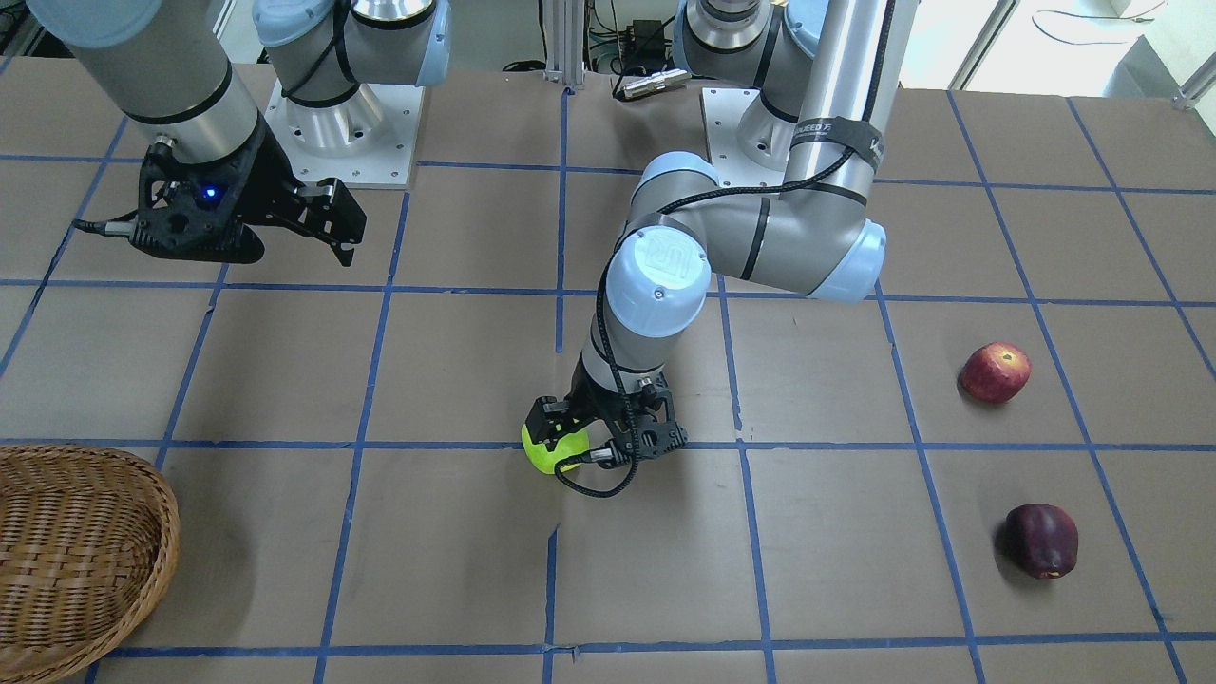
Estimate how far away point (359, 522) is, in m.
0.796
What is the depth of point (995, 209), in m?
1.093
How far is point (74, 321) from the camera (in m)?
0.909
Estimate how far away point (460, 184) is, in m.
1.062
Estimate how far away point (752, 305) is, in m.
0.977
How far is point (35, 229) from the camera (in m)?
0.984
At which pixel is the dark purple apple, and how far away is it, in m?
(1042, 539), 0.757 m
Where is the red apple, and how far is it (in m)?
(992, 372), 0.870 m
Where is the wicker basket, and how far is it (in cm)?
(90, 536), 75.0 cm
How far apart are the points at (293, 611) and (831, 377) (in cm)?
73.3
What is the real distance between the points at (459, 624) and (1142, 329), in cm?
105.1
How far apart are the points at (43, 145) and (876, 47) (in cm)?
123.7
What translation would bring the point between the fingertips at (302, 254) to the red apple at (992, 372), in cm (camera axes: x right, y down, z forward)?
79.6, 12.3, 23.8
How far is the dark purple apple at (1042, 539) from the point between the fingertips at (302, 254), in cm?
85.6
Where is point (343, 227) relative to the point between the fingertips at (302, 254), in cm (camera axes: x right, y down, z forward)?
6.6, -1.3, -6.8
